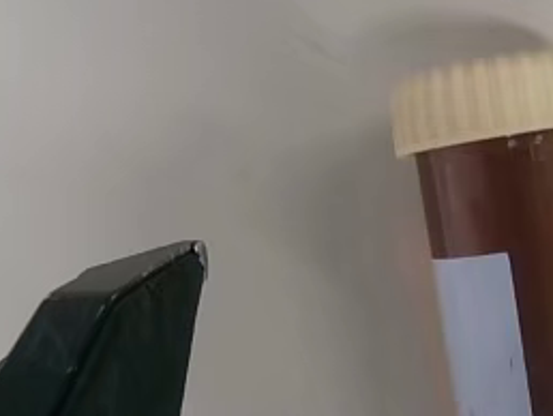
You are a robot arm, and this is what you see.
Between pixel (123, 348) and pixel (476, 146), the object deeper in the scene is pixel (476, 146).
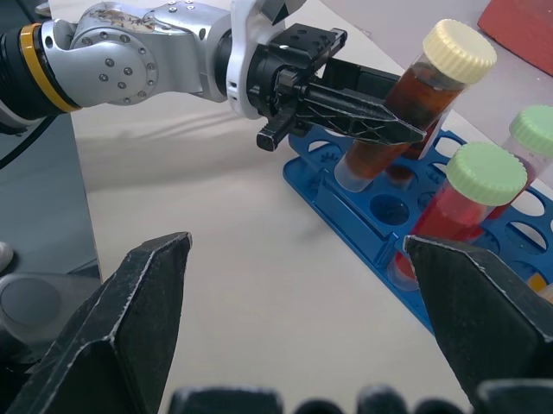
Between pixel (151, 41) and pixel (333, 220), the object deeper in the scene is pixel (333, 220).
